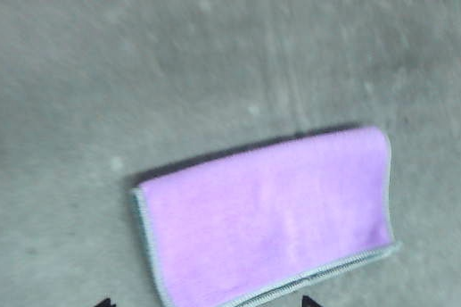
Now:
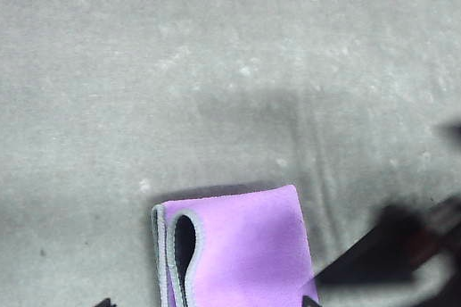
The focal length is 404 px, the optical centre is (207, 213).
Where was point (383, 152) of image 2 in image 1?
[358, 76]
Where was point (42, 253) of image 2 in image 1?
[31, 252]
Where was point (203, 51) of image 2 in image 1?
out of view
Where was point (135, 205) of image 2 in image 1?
[111, 187]
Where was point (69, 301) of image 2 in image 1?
[67, 289]
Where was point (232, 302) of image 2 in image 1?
[217, 263]
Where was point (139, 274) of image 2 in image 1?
[127, 252]
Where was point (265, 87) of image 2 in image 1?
[229, 24]
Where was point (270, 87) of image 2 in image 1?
[235, 22]
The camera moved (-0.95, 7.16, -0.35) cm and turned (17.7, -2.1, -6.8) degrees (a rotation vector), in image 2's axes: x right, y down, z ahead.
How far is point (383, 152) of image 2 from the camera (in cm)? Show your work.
Match in image 1: (358, 76)
Lens distortion: small
Without the rotation = (358, 76) rotated by (-17.7, 2.1, 6.8) degrees = (375, 223)
Shift in y = 223 - 152 = 71 px
Pixels from centre = 223 - 213 = 10 px
Depth = (focal length * move down - pixels from centre * move ahead) / shift = (404 * 7.16 - 10 * (-0.35)) / 71 = (2892.64 - (-3.5)) / 71 = 2896.14 / 71 = 40.8 cm
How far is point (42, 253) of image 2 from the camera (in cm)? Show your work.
Match in image 1: (31, 252)
Lens distortion: small
Without the rotation = (31, 252) rotated by (-17.7, 2.1, 6.8) degrees = (25, 362)
Shift in y = 362 - 253 = 109 px
Pixels from centre = 362 - 213 = 149 px
Depth = (focal length * move down - pixels from centre * move ahead) / shift = (404 * 7.16 - 149 * (-0.35)) / 109 = (2892.64 - (-52.15)) / 109 = 2944.79 / 109 = 27.0 cm
